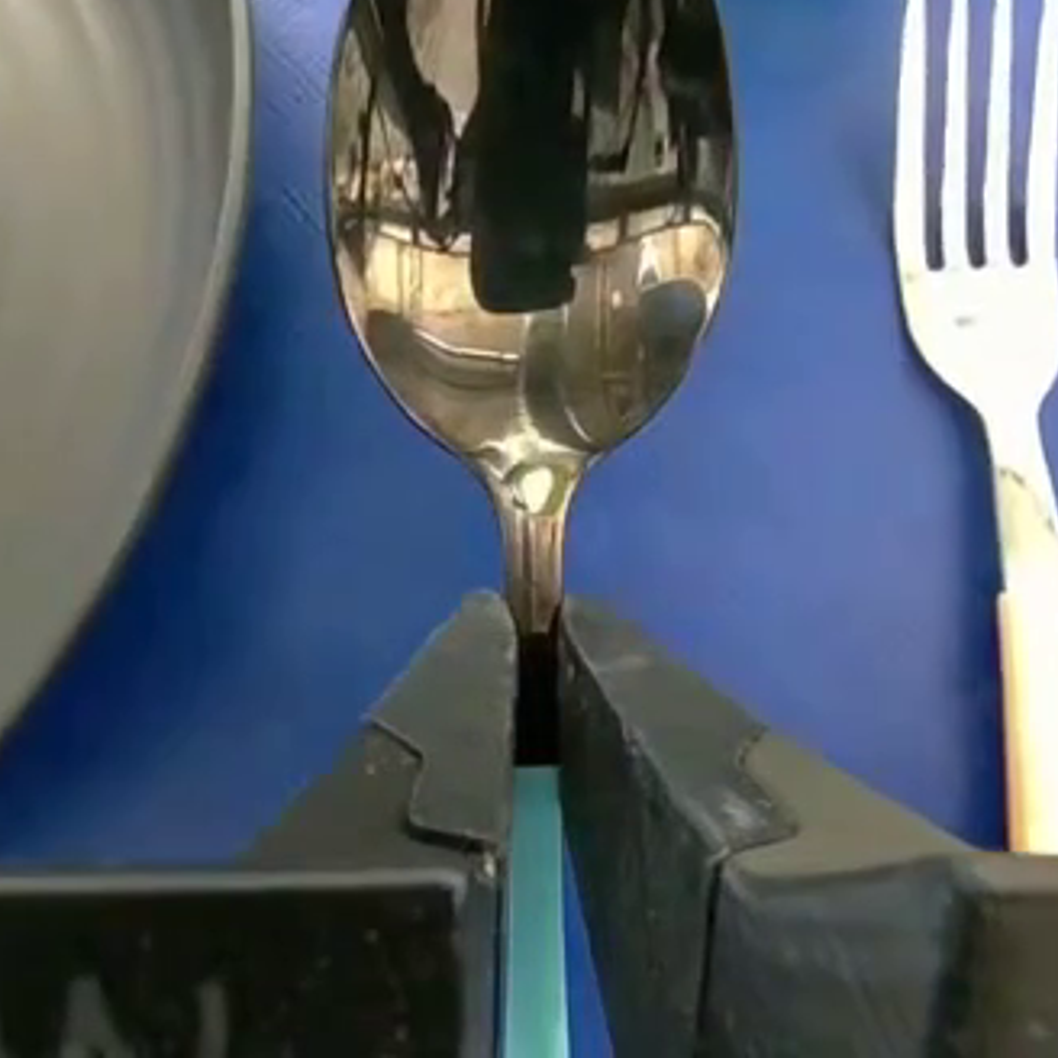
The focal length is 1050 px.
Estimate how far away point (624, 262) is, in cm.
10.9
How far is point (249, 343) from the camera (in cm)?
18.4
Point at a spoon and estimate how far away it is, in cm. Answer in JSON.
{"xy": [530, 149], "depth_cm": 10.7}
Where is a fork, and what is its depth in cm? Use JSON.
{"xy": [982, 298], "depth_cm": 16.5}
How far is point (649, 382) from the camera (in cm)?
11.0
